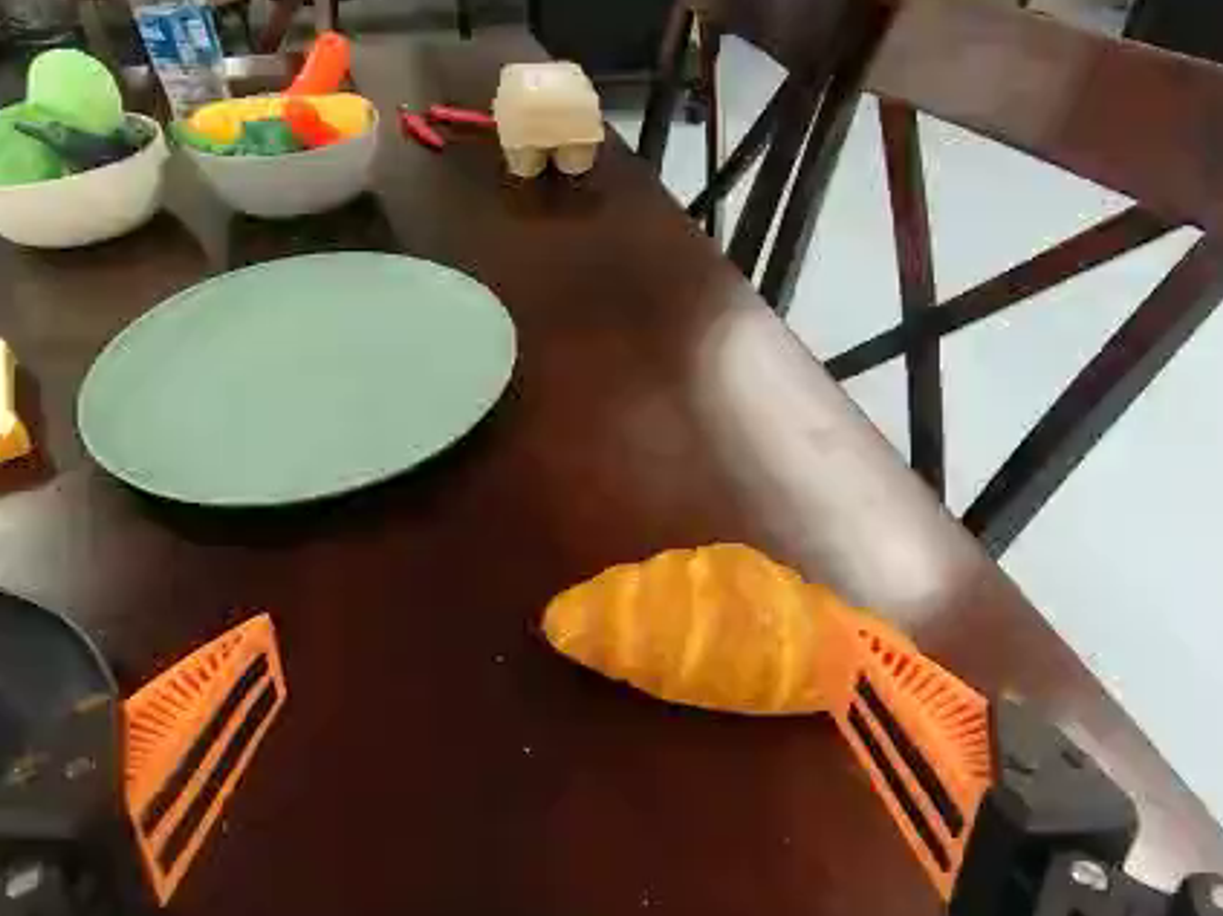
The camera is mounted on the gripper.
I'd like to know the width of the croissant. [inches] roughly 2.4 inches
What would a ruler say the croissant is, lengthwise? [inches] roughly 4.1 inches
Distance, the croissant near (706, 628) to the green plate near (296, 379)? [inches] roughly 11.5 inches
closer to camera: the green plate near (296, 379) or the black plate near (13, 663)? the black plate
